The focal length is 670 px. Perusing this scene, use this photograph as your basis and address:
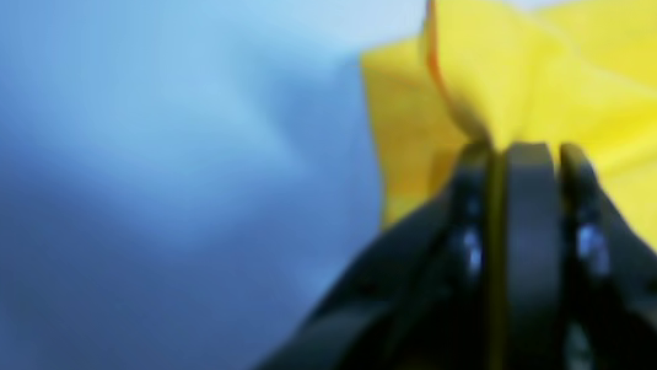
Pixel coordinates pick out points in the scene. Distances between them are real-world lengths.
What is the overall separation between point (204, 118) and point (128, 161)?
0.030m

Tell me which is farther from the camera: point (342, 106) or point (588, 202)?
point (342, 106)

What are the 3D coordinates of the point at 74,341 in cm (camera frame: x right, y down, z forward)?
(-8.1, 5.3, 25.3)

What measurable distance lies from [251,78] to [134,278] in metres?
0.077

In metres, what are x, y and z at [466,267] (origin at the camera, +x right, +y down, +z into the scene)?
(0.019, 0.011, 0.092)

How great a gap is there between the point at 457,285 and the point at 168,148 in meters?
0.166

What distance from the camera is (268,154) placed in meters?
0.229

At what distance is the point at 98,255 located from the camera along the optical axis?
0.250 m

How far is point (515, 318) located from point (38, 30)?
0.717 feet

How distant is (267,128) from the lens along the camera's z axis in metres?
0.229

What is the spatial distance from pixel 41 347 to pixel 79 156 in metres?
0.066

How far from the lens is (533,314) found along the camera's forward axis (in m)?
0.090

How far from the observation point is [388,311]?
8.2 centimetres

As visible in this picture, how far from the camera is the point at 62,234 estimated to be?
0.836 ft

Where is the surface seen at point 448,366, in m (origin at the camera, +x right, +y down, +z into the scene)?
(0.017, 0.026, 0.094)

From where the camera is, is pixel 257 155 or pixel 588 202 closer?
pixel 588 202

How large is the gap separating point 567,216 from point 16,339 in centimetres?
22.1

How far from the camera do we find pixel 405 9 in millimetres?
213

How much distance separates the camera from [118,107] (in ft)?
0.814

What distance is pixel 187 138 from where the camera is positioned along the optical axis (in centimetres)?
23.9
